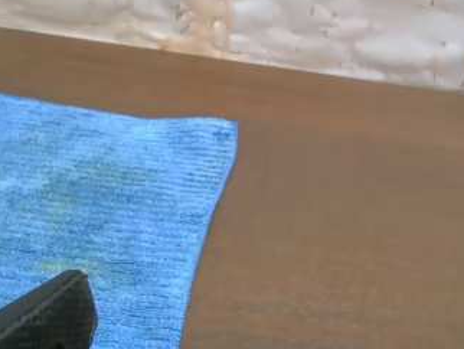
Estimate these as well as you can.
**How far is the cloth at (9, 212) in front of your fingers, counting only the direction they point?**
17.8 cm.

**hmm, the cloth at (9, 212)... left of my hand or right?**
Left.

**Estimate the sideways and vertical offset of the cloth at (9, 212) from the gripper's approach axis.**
20.3 cm left and 12.2 cm down.

